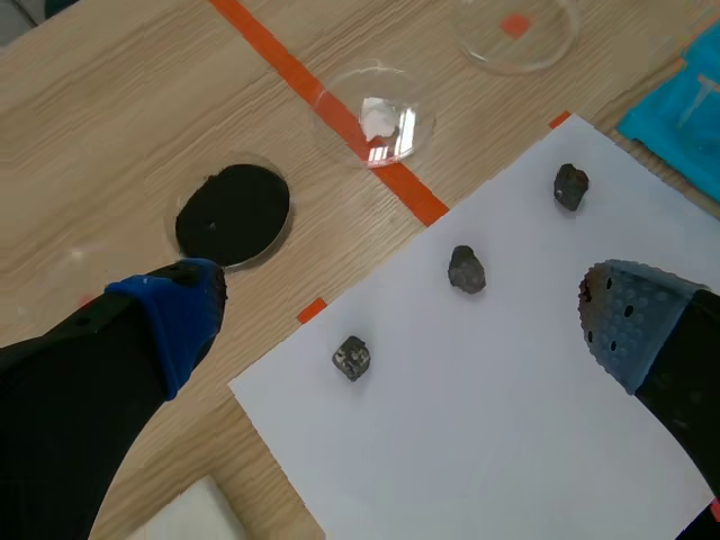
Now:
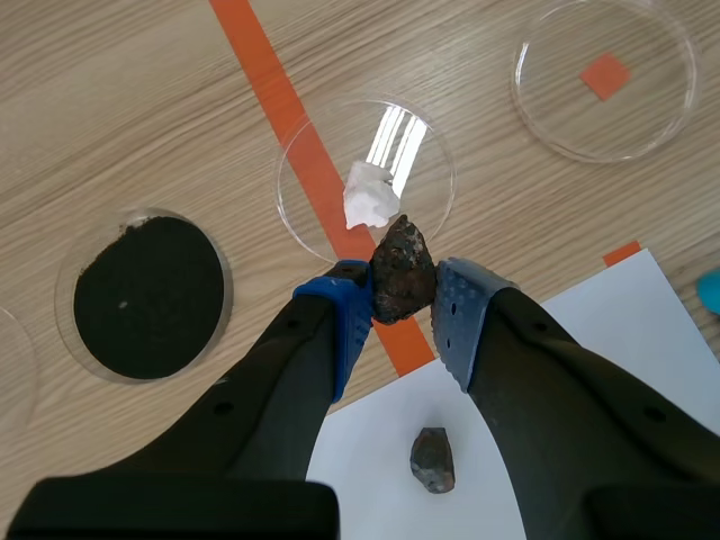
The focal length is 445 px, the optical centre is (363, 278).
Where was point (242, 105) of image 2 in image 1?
[278, 89]
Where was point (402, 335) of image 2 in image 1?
[420, 202]
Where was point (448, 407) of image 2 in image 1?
[469, 235]
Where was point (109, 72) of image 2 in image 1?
[181, 89]
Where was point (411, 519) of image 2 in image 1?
[461, 319]
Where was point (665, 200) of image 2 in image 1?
[578, 83]
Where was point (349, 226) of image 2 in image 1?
[368, 139]
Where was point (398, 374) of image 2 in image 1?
[426, 225]
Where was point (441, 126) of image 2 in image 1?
[417, 73]
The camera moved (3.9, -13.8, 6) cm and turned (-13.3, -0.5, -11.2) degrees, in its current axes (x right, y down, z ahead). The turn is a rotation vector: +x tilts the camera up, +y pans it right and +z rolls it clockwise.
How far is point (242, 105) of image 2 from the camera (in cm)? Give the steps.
In image 1: (278, 89)
Lens distortion: small
Without the rotation = (278, 89) rotated by (13.3, 0.5, 11.2) degrees = (325, -63)
Disparity in y = -63 − 105 = -168 px
Pixels from centre = -63 − 278 = -341 px
Depth = (focal length × move down − pixels from centre × move ahead) ÷ disparity = (445 × (-13.8) − (-341) × 6) ÷ (-168) = (-6141 − (-2046)) ÷ (-168) = -4095 ÷ (-168) = 24.4 cm
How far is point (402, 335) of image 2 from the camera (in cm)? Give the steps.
In image 1: (420, 202)
Lens distortion: small
Without the rotation = (420, 202) rotated by (13.3, 0.5, 11.2) degrees = (453, 104)
Disparity in y = 104 − 335 = -231 px
Pixels from centre = 104 − 278 = -174 px
Depth = (focal length × move down − pixels from centre × move ahead) ÷ disparity = (445 × (-13.8) − (-174) × 6) ÷ (-231) = (-6141 − (-1044)) ÷ (-231) = -5097 ÷ (-231) = 22.1 cm
